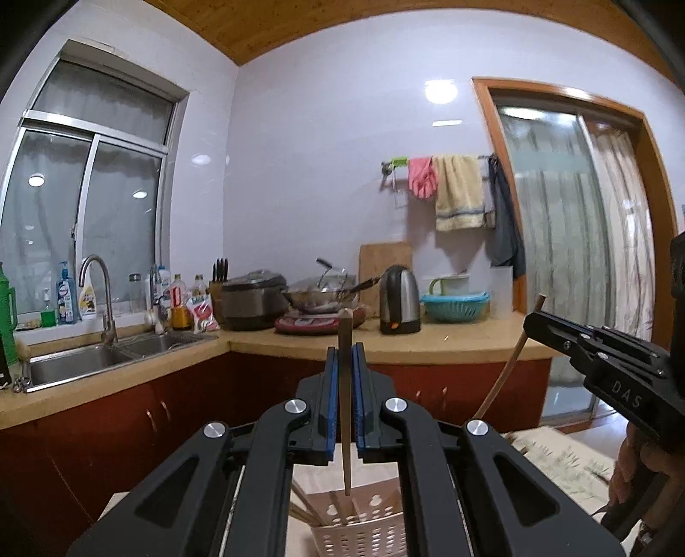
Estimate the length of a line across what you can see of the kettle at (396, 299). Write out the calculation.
True size ~ 13.8 cm
Edges: (379, 300), (419, 298)
Size in the image = sqrt((419 - 379)**2 + (300 - 298)**2) = 40 px
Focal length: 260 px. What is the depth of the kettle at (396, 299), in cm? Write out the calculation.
Depth = focal length * true size / size in the image = 260 * 13.8 / 40 = 89.7 cm
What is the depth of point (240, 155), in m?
1.545
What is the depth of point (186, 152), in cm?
125.5
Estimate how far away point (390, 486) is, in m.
0.267
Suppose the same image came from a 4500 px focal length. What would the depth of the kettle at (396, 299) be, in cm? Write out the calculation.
Depth = focal length * true size / size in the image = 4500 * 13.8 / 40 = 1552.5 cm
